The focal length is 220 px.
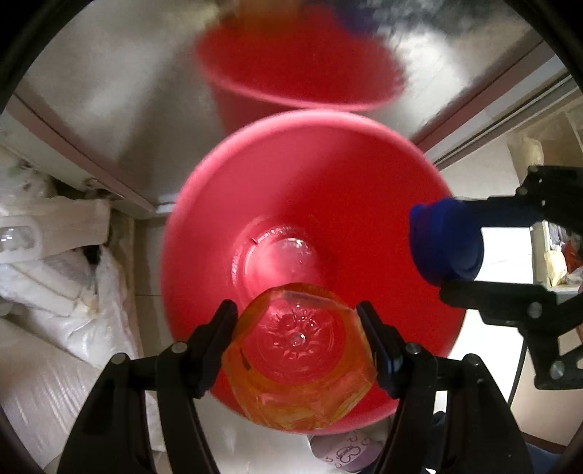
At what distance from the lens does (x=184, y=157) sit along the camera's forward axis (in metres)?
0.165

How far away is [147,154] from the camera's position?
0.467 ft

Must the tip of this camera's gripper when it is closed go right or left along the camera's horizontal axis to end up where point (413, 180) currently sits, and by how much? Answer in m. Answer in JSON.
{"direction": "right", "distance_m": 0.099}

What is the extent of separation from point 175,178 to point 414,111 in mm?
226

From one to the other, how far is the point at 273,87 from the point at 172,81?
0.058m

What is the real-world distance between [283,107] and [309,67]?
1.54 inches

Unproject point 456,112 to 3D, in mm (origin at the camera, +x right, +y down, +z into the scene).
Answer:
(133, -106, 121)

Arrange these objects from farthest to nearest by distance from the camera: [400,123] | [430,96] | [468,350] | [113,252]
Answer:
[468,350], [113,252], [400,123], [430,96]

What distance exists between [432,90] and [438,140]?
7.4cm

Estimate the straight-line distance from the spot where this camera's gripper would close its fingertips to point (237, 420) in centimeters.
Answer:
34.7

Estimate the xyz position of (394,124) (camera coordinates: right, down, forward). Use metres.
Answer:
(0.084, -0.098, 0.152)

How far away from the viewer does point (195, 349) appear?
0.228 ft

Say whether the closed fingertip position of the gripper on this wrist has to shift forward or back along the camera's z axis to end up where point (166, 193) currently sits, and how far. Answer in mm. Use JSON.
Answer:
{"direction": "forward", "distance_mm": 102}

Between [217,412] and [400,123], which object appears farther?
[217,412]

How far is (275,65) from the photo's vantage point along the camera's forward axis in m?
0.089

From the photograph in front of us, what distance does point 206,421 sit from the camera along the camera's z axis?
0.290 metres

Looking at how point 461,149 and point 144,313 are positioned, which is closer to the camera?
point 461,149

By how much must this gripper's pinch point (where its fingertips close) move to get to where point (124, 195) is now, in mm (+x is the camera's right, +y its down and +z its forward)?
(-183, -87, 56)

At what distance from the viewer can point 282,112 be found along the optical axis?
0.437 feet

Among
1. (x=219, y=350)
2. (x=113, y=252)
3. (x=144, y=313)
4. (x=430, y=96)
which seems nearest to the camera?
(x=219, y=350)

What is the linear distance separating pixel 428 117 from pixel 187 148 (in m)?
0.198

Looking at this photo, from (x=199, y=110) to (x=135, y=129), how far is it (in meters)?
0.048

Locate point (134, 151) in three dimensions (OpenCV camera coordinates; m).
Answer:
(-0.125, -0.072, 0.132)

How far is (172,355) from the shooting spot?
6.2 cm

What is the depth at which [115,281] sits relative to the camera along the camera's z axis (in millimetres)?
203

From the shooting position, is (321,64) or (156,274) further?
(156,274)

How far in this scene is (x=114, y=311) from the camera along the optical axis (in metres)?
0.190
